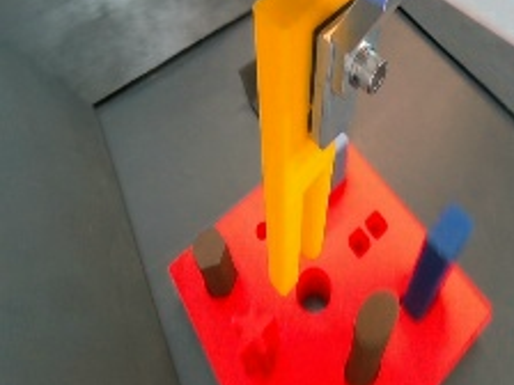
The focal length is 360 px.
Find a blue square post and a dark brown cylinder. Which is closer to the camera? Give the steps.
Blue square post: at (437, 260), depth ≈ 26.3 cm
Dark brown cylinder: at (370, 340), depth ≈ 23.2 cm
Comparison: 23.2 < 26.3
Closer to the camera: dark brown cylinder
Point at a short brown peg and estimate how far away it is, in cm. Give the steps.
Position in the image: (212, 260)
Edges: (201, 268), (231, 257)
Size in the image = √((231 - 201)² + (268 - 257)²) = 32 px
Real size ≈ 2.9 cm
Depth = focal length × real size / size in the image = 360 × 2.9 / 32 = 32.6 cm
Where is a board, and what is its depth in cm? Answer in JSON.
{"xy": [437, 342], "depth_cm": 32.4}
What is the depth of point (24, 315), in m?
0.309
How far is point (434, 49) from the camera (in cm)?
56.5
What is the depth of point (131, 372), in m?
0.341
